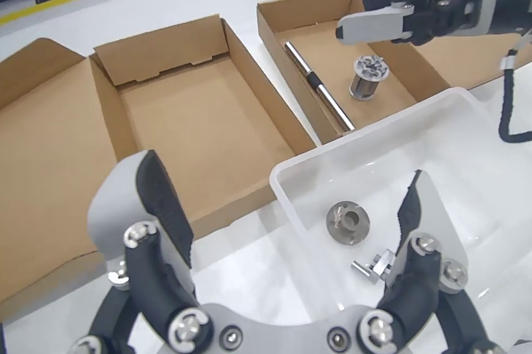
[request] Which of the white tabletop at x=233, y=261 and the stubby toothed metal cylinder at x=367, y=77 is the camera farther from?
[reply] the stubby toothed metal cylinder
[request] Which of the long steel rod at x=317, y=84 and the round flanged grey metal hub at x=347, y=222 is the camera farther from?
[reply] the long steel rod
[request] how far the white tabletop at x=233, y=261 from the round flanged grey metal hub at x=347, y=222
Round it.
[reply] 0.15 meters
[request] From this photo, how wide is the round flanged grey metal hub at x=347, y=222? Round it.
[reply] 0.05 meters
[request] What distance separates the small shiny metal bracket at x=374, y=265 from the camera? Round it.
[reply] 0.30 meters
